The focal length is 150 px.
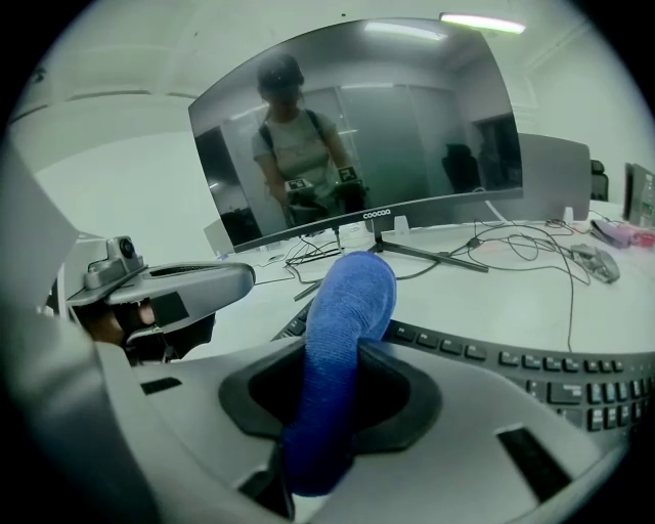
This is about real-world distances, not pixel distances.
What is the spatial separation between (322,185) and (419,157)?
16.1 cm

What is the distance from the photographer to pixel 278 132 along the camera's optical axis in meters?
0.206

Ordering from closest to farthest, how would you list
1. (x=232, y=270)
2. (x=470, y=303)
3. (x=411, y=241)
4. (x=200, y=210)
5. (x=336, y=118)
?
(x=232, y=270)
(x=470, y=303)
(x=336, y=118)
(x=411, y=241)
(x=200, y=210)

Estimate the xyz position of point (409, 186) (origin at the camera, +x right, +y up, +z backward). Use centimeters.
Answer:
(12.7, 11.9, -21.5)

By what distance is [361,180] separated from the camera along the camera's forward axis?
22.5 cm

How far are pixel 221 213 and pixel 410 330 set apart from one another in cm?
38.3

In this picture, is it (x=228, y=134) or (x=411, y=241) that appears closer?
(x=228, y=134)

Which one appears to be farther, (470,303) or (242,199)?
(242,199)

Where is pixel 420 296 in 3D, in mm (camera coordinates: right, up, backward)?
(127, -48, -196)

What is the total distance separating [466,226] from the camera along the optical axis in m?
0.341

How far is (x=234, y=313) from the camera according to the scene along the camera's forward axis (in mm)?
281

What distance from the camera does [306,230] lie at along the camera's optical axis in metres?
0.276

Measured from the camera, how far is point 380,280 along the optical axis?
10.1 centimetres

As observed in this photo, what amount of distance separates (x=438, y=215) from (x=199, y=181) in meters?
2.524

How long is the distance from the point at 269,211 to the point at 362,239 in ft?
0.941

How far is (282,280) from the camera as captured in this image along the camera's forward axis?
14.14 inches

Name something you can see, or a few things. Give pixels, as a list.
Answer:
- keys (554, 388)

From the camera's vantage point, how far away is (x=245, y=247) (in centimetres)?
31.0
